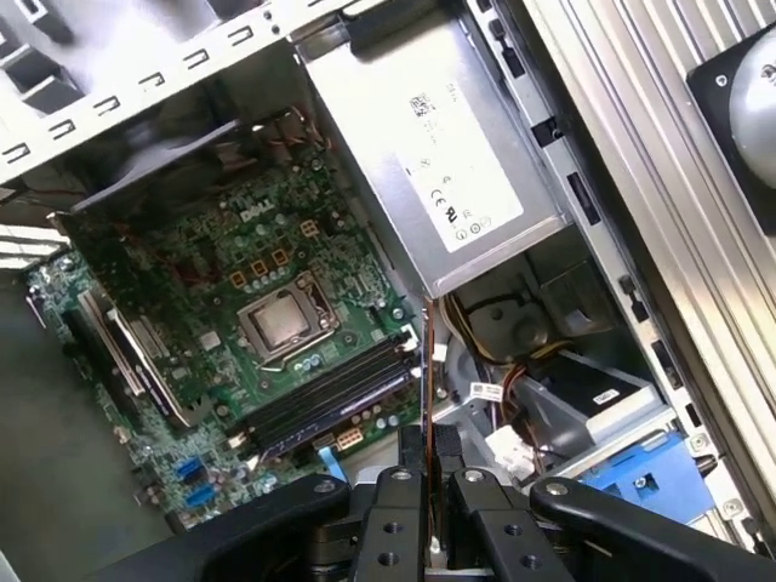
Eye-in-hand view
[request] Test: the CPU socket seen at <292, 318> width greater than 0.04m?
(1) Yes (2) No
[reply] 1
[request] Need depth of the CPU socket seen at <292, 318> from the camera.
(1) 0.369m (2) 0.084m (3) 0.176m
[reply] 1
